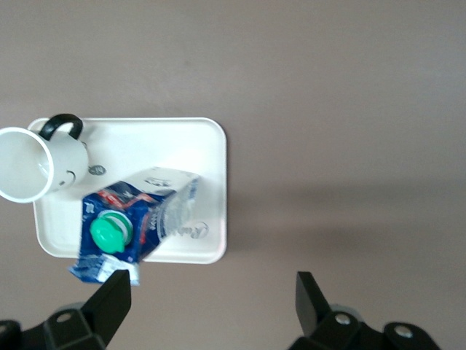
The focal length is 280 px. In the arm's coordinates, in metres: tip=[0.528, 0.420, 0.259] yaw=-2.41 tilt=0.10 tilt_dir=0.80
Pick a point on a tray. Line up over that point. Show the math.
Tray: pixel (197, 146)
Where the gripper would land: (244, 194)
Error right in the picture ≈ -0.068 m
Error up in the picture ≈ 0.073 m
Picture right, in the arm's axes = (cos(yaw), sin(yaw)) = (cos(-2.41), sin(-2.41)) = (-0.744, -0.668)
Picture up, in the arm's axes = (-sin(yaw), cos(yaw)) = (0.668, -0.744)
Move = error right × picture right + error up × picture up = -0.068 × (-0.744, -0.668) + 0.073 × (0.668, -0.744) = (0.099, -0.009) m
Target = tip + move = (0.528, 0.420) + (0.099, -0.009) = (0.627, 0.411) m
Length of the move = √(0.099² + (-0.009)²) = 0.099 m
Already lined up (within 0.02 m)? 0.099 ≥ 0.02, so no
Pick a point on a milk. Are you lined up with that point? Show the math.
Milk: pixel (139, 219)
Where the gripper would land: (244, 194)
Error right in the picture ≈ -0.079 m
Error up in the picture ≈ 0.013 m (measured in the arm's xy plane; from this camera angle, the point appears below the landing spot)
Picture right, in the arm's axes = (cos(yaw), sin(yaw)) = (cos(-2.41), sin(-2.41)) = (-0.744, -0.668)
Picture up, in the arm's axes = (-sin(yaw), cos(yaw)) = (0.668, -0.744)
Move = error right × picture right + error up × picture up = -0.079 × (-0.744, -0.668) + 0.013 × (0.668, -0.744) = (0.067, 0.043) m
Target = tip + move = (0.528, 0.420) + (0.067, 0.043) = (0.595, 0.463) m
Length of the move = √(0.067² + 0.043²) = 0.080 m
Lined up (within 0.02 m)? 0.080 ≥ 0.02, so no
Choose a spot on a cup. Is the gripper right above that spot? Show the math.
Cup: pixel (33, 164)
Where the gripper would land: (244, 194)
Error right in the picture ≈ -0.313 m
Error up in the picture ≈ 0.050 m
Picture right, in the arm's axes = (cos(yaw), sin(yaw)) = (cos(-2.41), sin(-2.41)) = (-0.744, -0.668)
Picture up, in the arm's axes = (-sin(yaw), cos(yaw)) = (0.668, -0.744)
Move = error right × picture right + error up × picture up = -0.313 × (-0.744, -0.668) + 0.050 × (0.668, -0.744) = (0.266, 0.172) m
Target = tip + move = (0.528, 0.420) + (0.266, 0.172) = (0.794, 0.592) m
Length of the move = √(0.266² + 0.172²) = 0.317 m
Lined up (within 0.02 m)? 0.317 ≥ 0.02, so no
